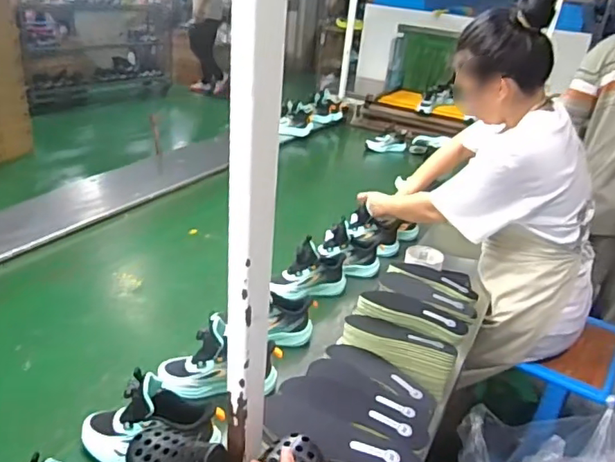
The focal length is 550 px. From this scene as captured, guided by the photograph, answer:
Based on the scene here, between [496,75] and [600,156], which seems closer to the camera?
[496,75]

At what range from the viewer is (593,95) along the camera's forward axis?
166.2cm

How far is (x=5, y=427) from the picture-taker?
0.797 metres

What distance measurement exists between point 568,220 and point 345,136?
172.2 centimetres

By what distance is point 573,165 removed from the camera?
114.6cm

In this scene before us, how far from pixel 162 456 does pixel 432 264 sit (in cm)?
78.3

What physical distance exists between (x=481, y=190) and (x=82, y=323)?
33.65 inches

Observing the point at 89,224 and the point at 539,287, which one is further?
the point at 89,224

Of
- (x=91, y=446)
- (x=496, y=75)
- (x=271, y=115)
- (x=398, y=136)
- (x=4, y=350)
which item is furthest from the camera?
(x=398, y=136)

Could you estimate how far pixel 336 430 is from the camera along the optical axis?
2.088 feet

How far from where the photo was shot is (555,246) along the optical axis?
1201 mm

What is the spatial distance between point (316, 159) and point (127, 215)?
48.33 inches

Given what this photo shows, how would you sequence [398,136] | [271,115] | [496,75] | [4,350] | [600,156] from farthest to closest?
[398,136] → [600,156] → [496,75] → [4,350] → [271,115]

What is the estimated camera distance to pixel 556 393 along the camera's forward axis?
3.972ft

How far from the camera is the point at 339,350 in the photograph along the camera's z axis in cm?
90.4

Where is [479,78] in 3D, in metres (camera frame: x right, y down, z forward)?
(0.361, -0.314, 1.191)

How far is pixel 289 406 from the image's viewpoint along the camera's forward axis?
661 mm

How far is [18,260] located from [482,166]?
102.6cm

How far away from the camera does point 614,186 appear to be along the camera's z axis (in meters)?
1.658

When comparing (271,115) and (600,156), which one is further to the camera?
(600,156)

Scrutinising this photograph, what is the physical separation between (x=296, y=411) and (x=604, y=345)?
0.998 metres

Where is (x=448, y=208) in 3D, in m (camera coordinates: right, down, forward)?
(0.315, -0.045, 1.238)

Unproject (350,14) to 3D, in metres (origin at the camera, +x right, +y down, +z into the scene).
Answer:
(0.192, -0.958, 2.575)
